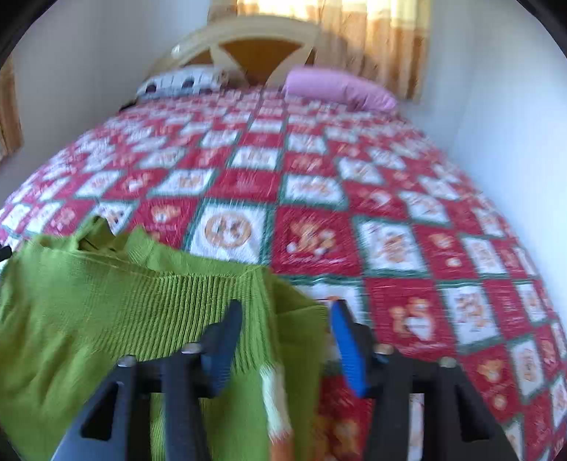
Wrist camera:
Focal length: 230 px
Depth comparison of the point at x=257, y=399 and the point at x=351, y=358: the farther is the point at x=257, y=399.
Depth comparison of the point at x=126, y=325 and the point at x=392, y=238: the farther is the point at x=392, y=238.
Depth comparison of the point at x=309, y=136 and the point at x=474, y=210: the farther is the point at x=309, y=136.
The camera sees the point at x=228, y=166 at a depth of 13.5 in.
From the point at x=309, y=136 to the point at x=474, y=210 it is 15.4 in.
